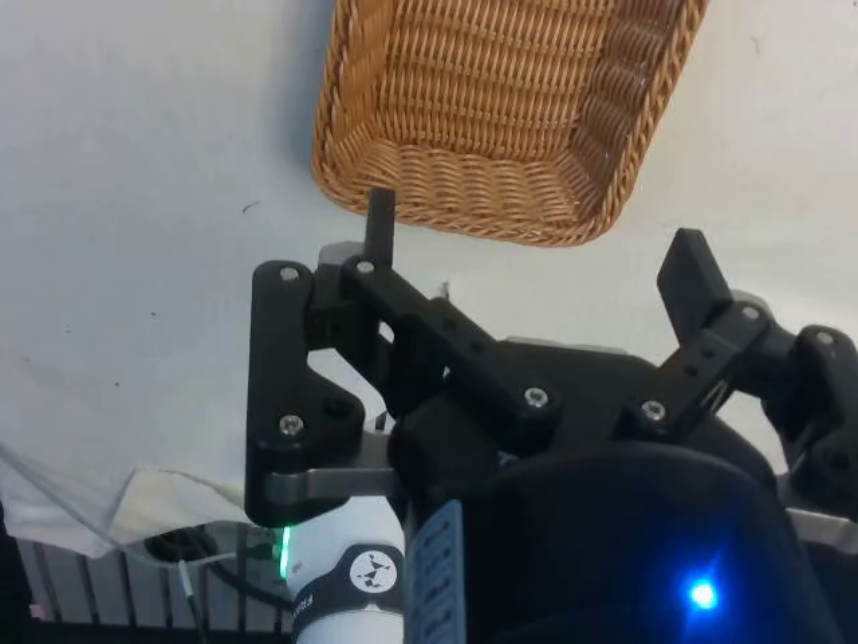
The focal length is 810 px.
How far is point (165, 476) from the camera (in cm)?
75.1
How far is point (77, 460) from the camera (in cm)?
73.8
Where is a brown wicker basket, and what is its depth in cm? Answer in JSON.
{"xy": [504, 114], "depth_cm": 51.7}
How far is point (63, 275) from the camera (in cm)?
60.7
